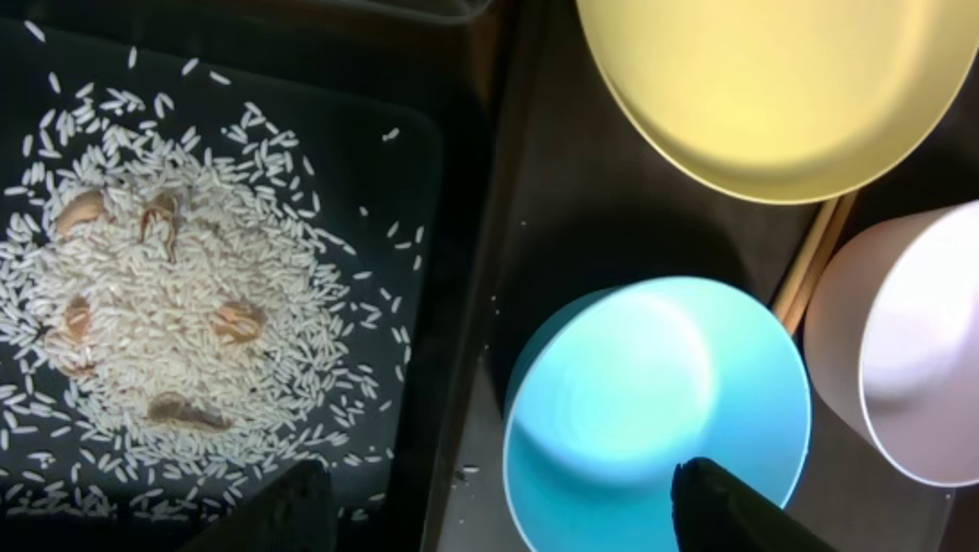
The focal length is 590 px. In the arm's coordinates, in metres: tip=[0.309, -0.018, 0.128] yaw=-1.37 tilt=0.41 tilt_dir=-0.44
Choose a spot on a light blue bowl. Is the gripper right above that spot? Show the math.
Light blue bowl: at (661, 378)
Spot straight below the gripper: (410, 324)
Offset right in the picture ≈ 0.107 m
Offset up in the picture ≈ -0.027 m
Picture right, in the arm's axes = (cos(yaw), sin(yaw)) = (cos(-1.37), sin(-1.37)) = (0.199, -0.980)
Picture up, in the arm's axes = (-sin(yaw), cos(yaw)) = (0.980, 0.199)
Move = offset right × picture right + offset up × picture up = 0.107 × (0.199, -0.980) + (-0.027) × (0.980, 0.199) = (-0.005, -0.110) m
Target = tip + move = (0.309, -0.018) + (-0.005, -0.110) = (0.304, -0.128) m
Length of the move = √((-0.005)² + (-0.110)²) = 0.110 m
Lined up (within 0.02 m)? 0.110 ≥ 0.02, so no
